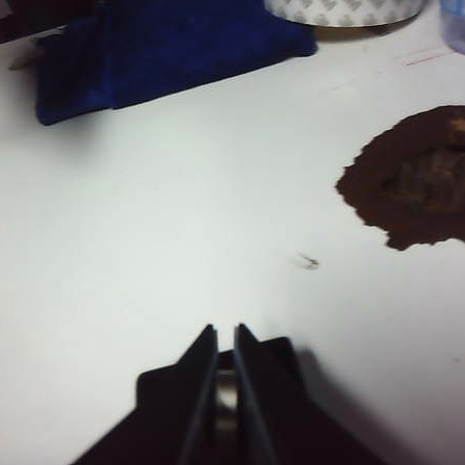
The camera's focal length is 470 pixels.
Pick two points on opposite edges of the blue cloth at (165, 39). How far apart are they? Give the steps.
Actual span ≈ 19.2 cm
Edge pixels: (36, 76), (267, 11)
Apparent span = √((267 - 36)² + (76 - 11)²) = 240 px
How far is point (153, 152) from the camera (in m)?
0.273
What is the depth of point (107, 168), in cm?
27.2
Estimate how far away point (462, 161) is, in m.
0.214
